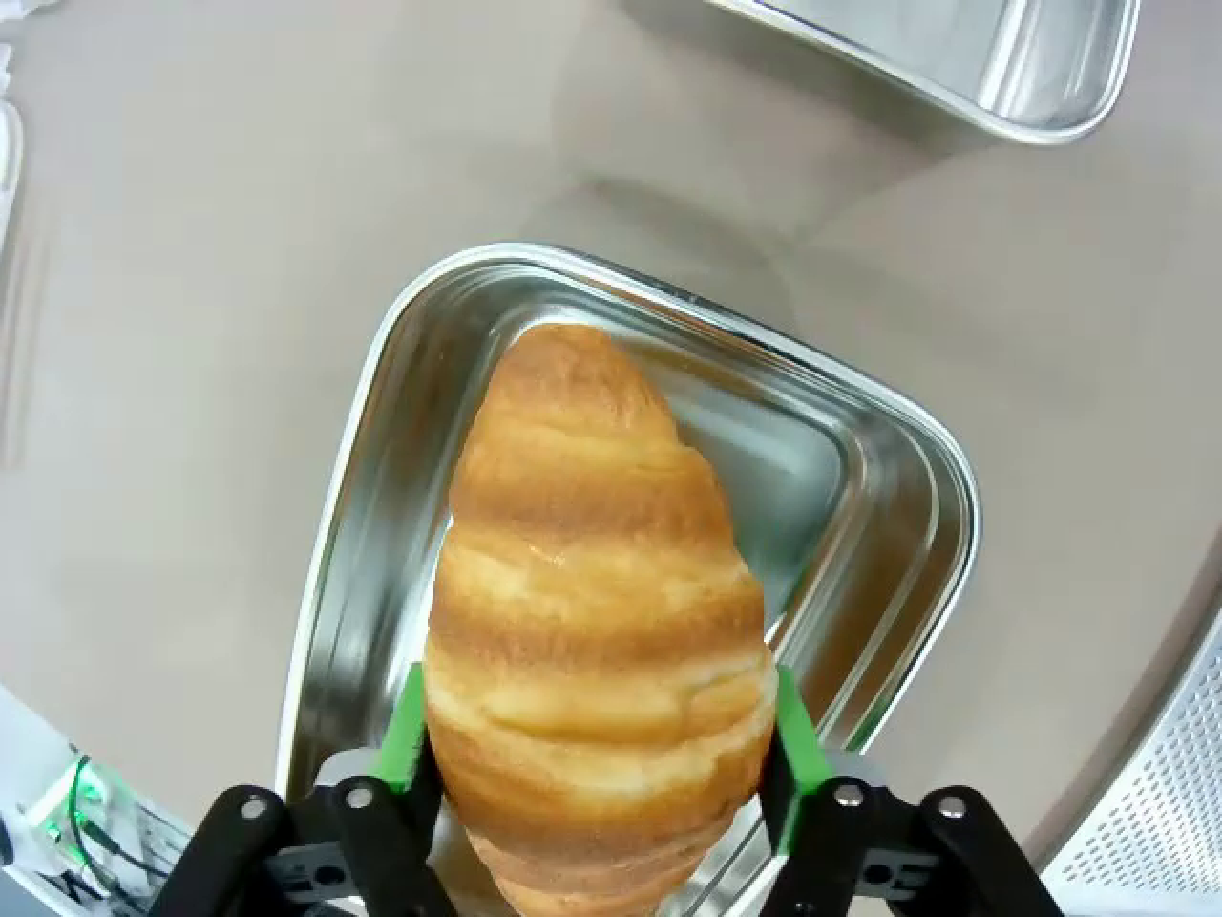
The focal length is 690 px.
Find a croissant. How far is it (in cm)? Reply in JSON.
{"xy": [596, 574], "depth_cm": 9.8}
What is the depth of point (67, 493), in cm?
21.2
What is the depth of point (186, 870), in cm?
7.2
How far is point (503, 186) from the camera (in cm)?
16.8
